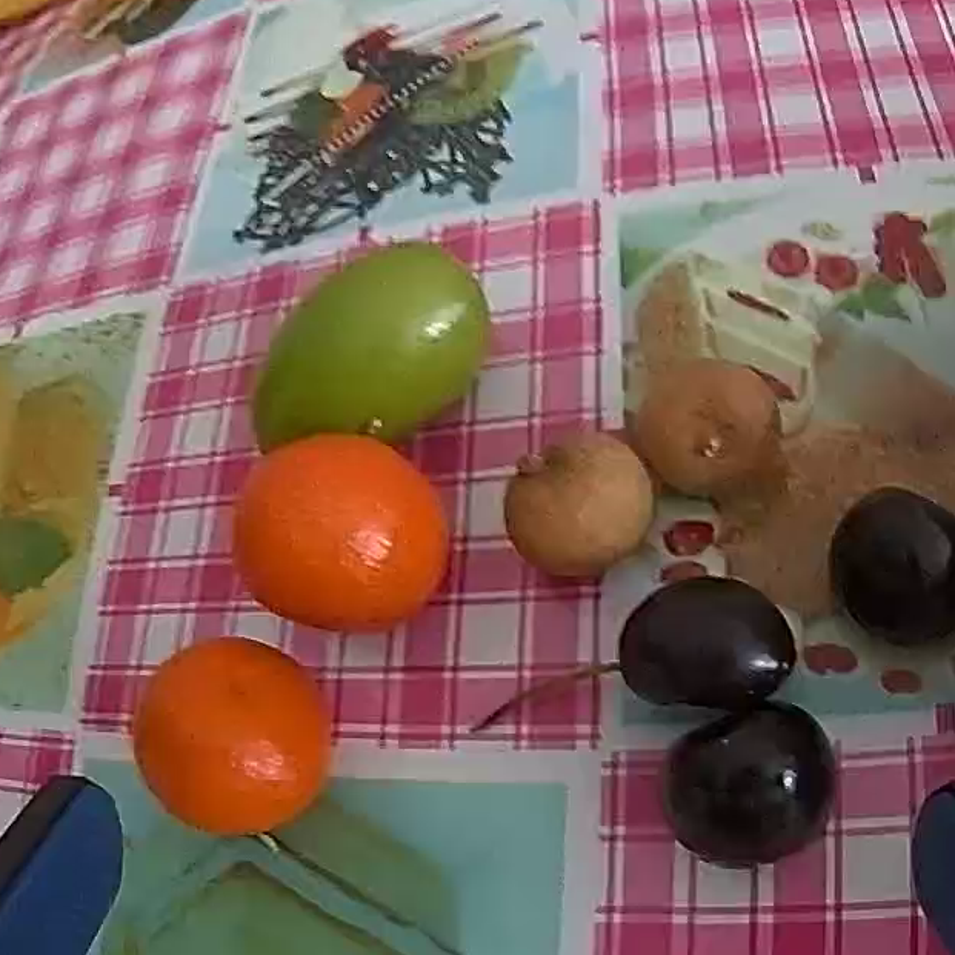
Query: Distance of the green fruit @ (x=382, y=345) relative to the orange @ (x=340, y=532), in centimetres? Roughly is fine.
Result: 4cm
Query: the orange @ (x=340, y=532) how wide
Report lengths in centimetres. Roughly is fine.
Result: 4cm
